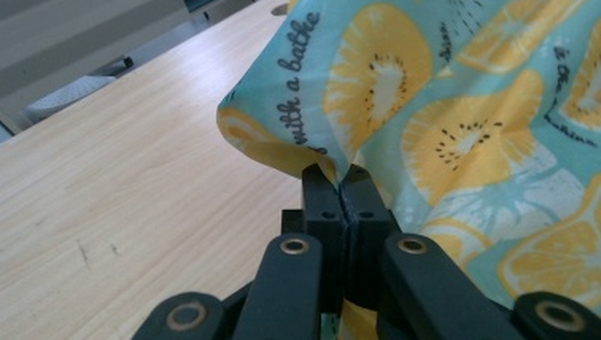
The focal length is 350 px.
Can you estimate how far the spot at (129, 305) is from the cloth at (466, 116)?
Around 226 mm, point to point.

Need the farther of the cloth at (466, 116) and the spot at (46, 91) from the camera.
That's the spot at (46, 91).

Estimate the camera's range to the spot at (43, 280).
It's 251 mm away.

Estimate the distance between the camera and the spot at (242, 127).
98 mm or so.

